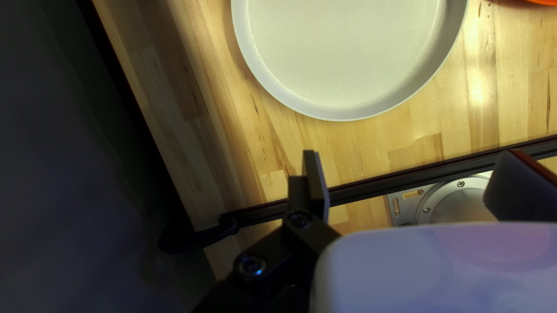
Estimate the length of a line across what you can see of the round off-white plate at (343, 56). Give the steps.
True span ≈ 22.4 cm
Edge pixels: (245, 60), (444, 60)
Span in pixels = 444 − 245 = 199 px
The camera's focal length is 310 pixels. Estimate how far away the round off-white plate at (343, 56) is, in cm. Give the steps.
Distance = focal length × true span ÷ span in pixels = 310 × 22.4 ÷ 199 = 34.9 cm
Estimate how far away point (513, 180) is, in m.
0.132
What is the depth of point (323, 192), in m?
0.112
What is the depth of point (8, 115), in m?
0.331
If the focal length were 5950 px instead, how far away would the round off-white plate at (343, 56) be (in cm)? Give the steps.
Distance = focal length × true span ÷ span in pixels = 5950 × 22.4 ÷ 199 = 669.7 cm
